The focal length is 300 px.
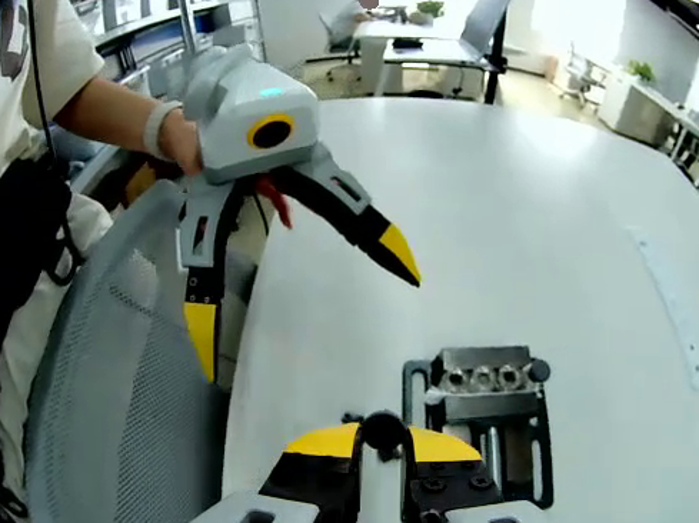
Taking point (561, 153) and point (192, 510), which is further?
point (561, 153)

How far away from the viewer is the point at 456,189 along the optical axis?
424 millimetres

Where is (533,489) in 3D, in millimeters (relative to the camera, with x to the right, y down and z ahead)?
(144, 181, 157)

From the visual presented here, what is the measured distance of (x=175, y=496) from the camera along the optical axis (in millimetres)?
182

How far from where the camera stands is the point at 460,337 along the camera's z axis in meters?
0.277

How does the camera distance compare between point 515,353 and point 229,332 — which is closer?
point 515,353

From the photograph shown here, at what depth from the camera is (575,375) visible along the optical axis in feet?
0.761

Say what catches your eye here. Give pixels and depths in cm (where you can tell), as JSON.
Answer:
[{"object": "grey mesh chair", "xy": [120, 419]}, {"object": "small dark stopper", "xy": [379, 430], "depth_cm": 11.2}]

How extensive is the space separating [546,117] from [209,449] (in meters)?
0.967

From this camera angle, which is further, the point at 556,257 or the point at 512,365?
the point at 556,257

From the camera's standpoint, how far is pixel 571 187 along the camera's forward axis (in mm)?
425

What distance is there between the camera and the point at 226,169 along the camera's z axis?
170 millimetres

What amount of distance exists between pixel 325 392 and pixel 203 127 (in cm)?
23.0

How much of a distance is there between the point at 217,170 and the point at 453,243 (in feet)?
0.923

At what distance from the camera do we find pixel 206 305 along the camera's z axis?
0.165 meters

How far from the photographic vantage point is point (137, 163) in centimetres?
125.5

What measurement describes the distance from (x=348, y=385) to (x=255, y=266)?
0.189m

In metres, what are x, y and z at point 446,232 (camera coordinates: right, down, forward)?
(0.122, -0.038, 0.368)
